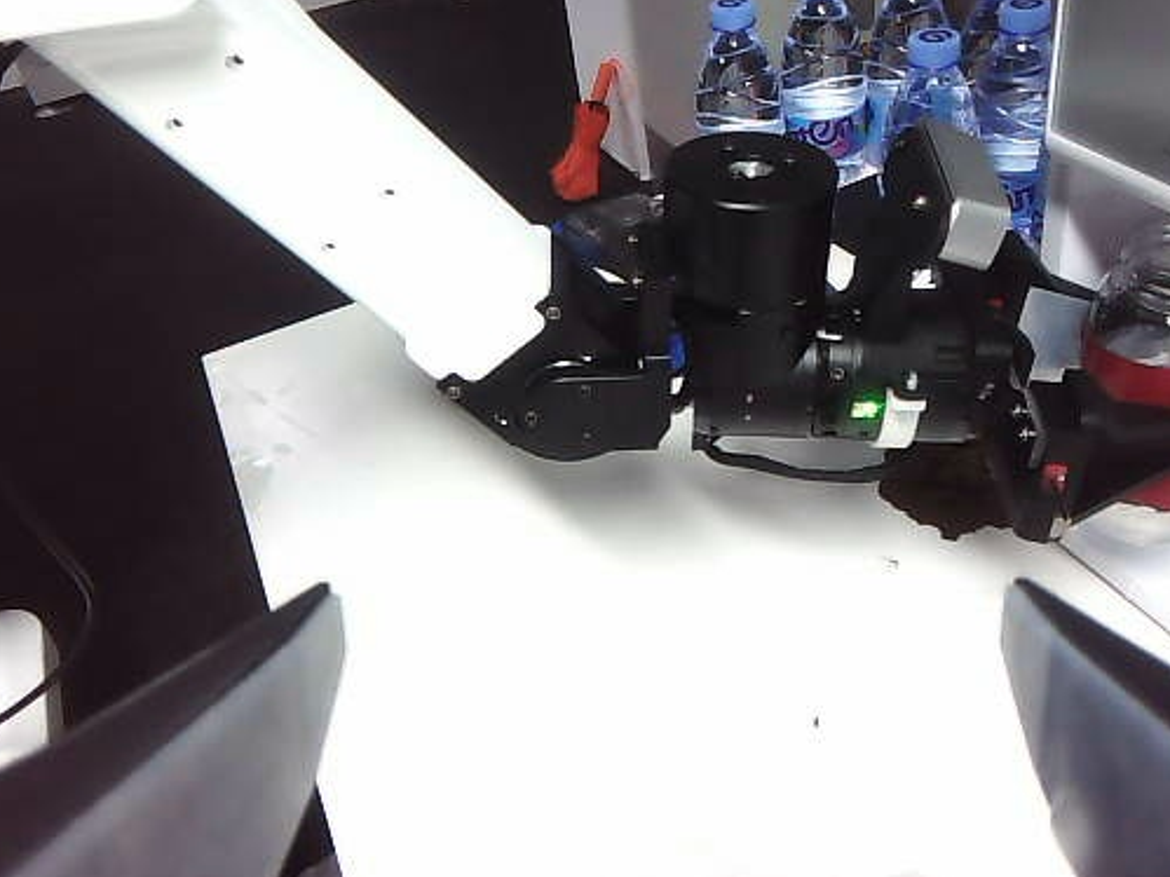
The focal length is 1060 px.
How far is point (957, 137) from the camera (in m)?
0.386
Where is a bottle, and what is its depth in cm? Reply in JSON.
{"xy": [739, 83], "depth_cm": 77.3}
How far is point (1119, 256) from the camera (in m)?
0.445
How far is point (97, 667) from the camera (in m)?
1.577
